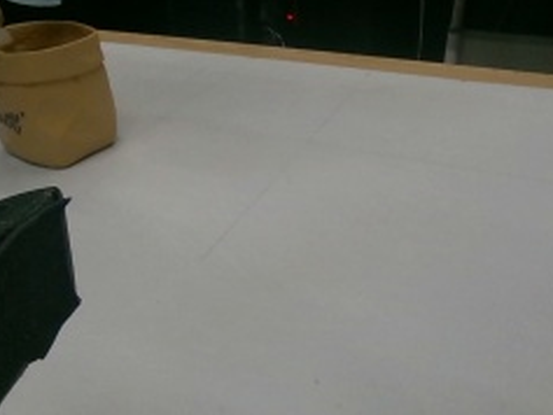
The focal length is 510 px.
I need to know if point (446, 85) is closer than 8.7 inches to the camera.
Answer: no
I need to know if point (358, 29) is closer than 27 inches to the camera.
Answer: no
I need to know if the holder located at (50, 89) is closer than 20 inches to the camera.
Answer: yes
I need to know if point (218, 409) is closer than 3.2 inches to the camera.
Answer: no
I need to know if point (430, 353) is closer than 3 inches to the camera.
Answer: no
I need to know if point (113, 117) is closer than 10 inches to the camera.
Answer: no
